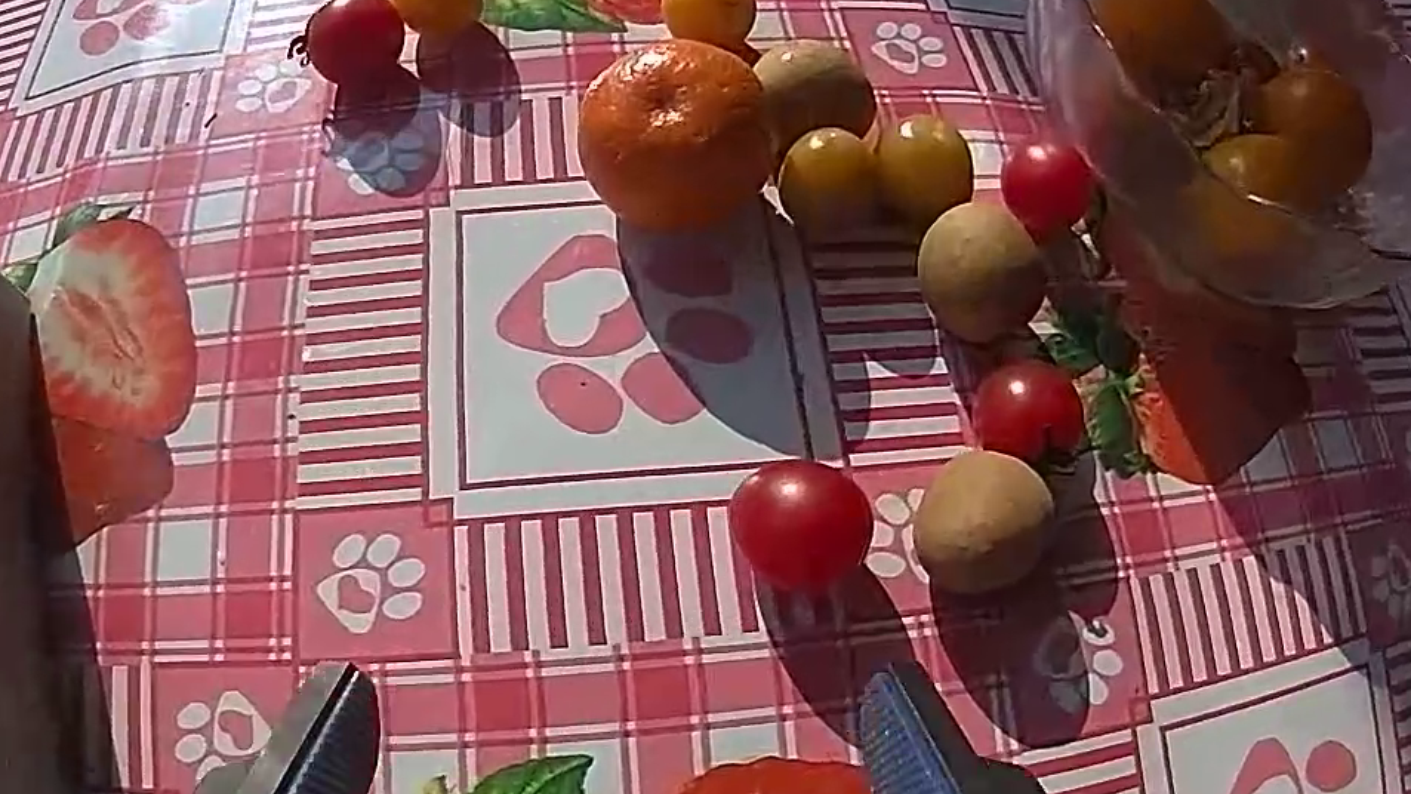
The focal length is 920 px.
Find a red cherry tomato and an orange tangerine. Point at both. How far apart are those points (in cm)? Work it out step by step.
Red cherry tomato: pixel (797, 526), depth ≈ 14.5 cm
Orange tangerine: pixel (674, 137), depth ≈ 15.8 cm
Offset across the image ≈ 7.1 cm
Depth offset = 15.8 − 14.5 = 1.3 cm
Total distance = √(offset across the image² + depth offset²) = √(7.1² + 1.3²) = 7.2 cm
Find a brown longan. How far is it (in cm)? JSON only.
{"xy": [983, 519], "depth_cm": 14.2}
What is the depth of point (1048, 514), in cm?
14.3
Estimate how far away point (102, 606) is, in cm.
15.4
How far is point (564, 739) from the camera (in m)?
0.148
